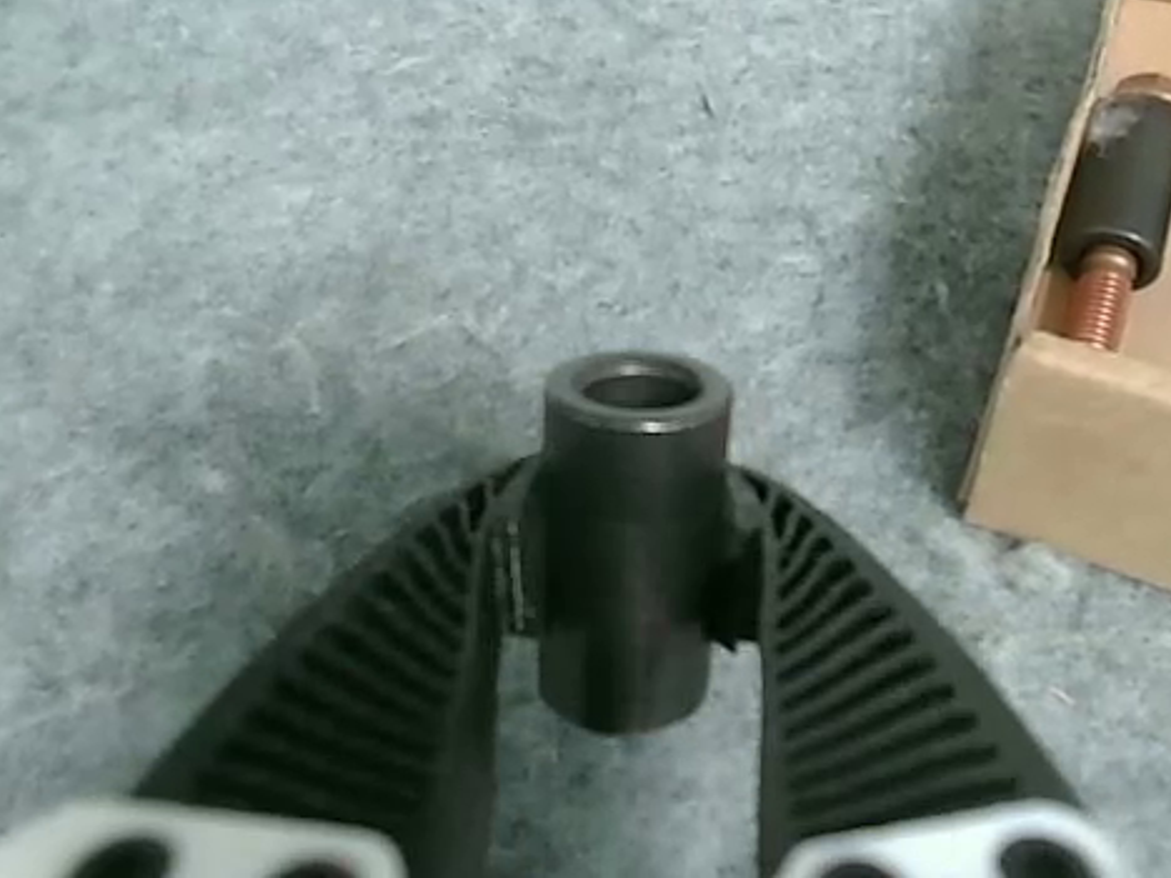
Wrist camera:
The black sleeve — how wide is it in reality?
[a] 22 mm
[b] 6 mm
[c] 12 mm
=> [a] 22 mm
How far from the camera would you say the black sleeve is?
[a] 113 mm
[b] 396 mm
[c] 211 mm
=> [a] 113 mm
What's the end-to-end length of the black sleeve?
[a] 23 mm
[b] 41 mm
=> [b] 41 mm
